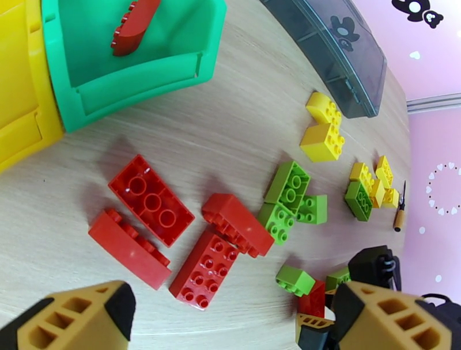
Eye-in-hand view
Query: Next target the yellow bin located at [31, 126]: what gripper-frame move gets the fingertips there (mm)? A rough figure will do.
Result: 121 mm left, 66 mm up, 46 mm forward
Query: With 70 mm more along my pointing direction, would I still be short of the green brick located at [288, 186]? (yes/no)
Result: yes
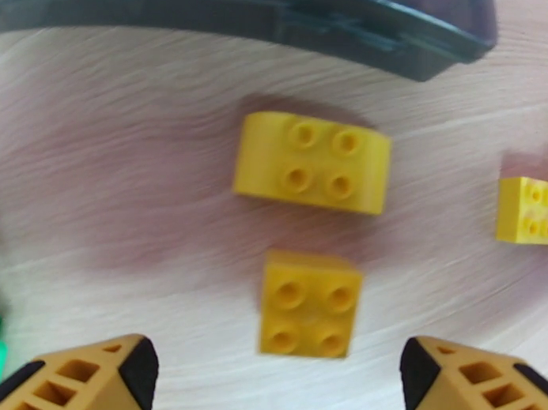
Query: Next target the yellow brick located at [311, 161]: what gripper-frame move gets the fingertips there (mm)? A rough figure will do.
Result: 11 mm right, 39 mm up, 55 mm forward
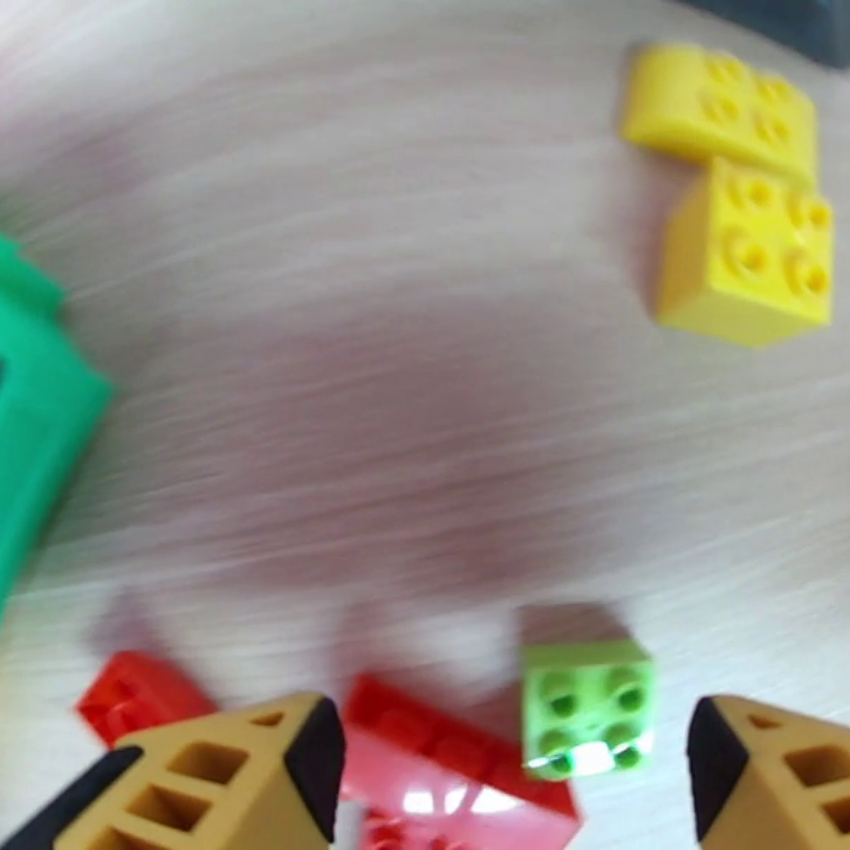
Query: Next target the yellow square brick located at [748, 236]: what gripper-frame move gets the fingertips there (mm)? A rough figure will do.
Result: 48 mm right, 70 mm up, 59 mm forward
